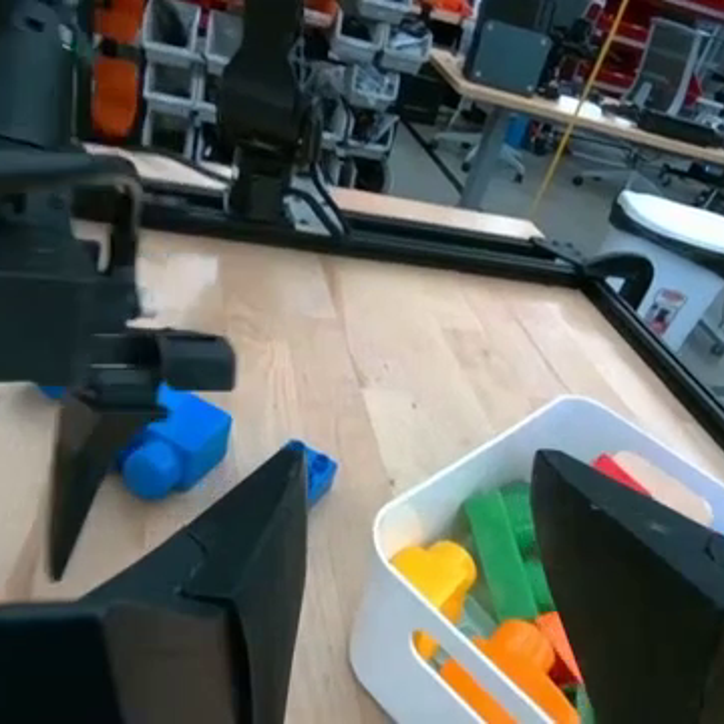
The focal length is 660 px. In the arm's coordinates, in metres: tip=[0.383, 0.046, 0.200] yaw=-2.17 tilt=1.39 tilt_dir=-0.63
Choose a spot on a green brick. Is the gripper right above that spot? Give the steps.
Green brick: pixel (505, 574)
Going straight down, the gripper lands: below the picture
Gap right in the picture ≈ 0.088 m
Gap up in the picture ≈ 0.129 m
Picture right, in the arm's axes = (cos(yaw), sin(yaw)) = (cos(-2.17), sin(-2.17)) = (-0.564, -0.826)
Picture up, in the arm's axes = (-sin(yaw), cos(yaw)) = (0.826, -0.564)
Move = gap right * picture right + gap up * picture up = 0.088 * (-0.564, -0.826) + 0.129 * (0.826, -0.564) = (0.057, -0.145) m
Goal = tip + move = (0.383, 0.046) + (0.057, -0.145) = (0.440, -0.099) m
Distance to move = sqrt(0.057^2 + (-0.145)^2) = 0.156 m
Lined up (within 0.02 m)? 0.156 >= 0.02, so no
